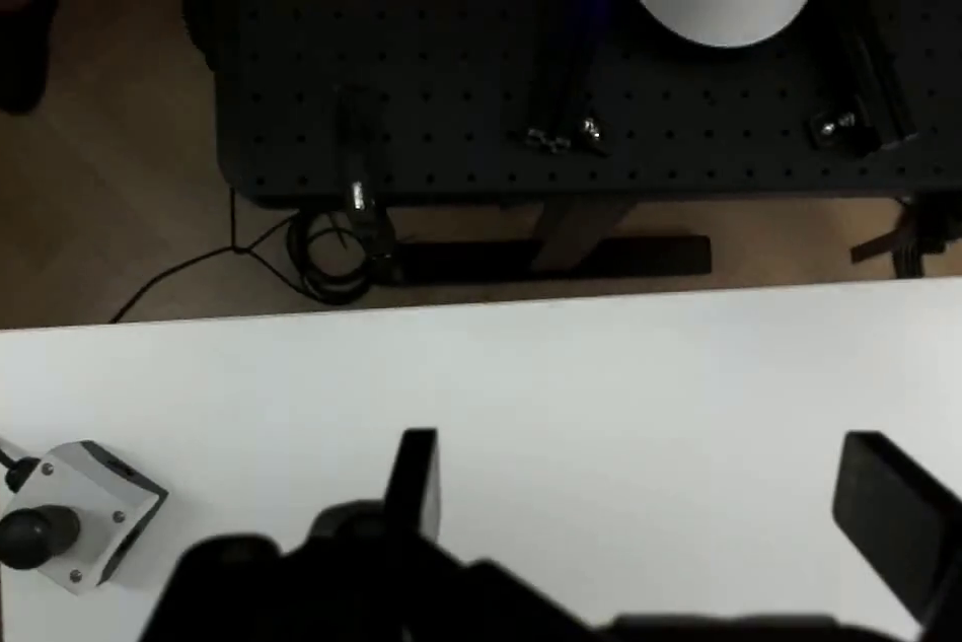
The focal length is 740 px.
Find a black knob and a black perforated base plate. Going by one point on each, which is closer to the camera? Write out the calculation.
Black knob: at (33, 536), depth ≈ 45.7 cm
Black perforated base plate: at (705, 110), depth ≈ 56.4 cm
Compare the depths: 45.7 < 56.4
Closer: black knob
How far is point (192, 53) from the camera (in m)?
1.317
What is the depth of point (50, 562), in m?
0.499
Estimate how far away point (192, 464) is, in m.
0.562
